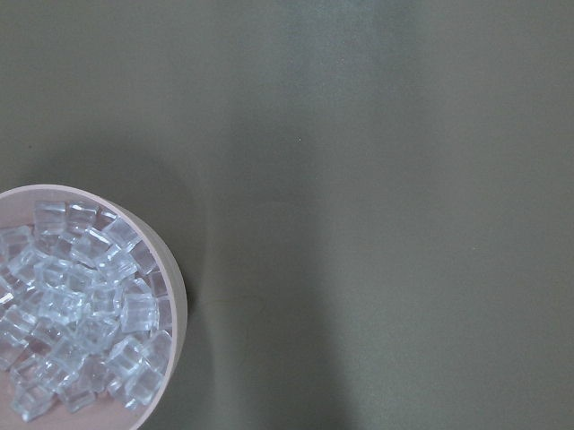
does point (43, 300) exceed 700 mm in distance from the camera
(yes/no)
No

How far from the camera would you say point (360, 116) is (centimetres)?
Approx. 36 cm

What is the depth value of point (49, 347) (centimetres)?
Approx. 34 cm

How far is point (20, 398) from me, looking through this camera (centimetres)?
Approx. 34 cm

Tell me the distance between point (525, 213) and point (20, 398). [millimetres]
Approx. 442 mm

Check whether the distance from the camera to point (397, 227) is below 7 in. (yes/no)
No

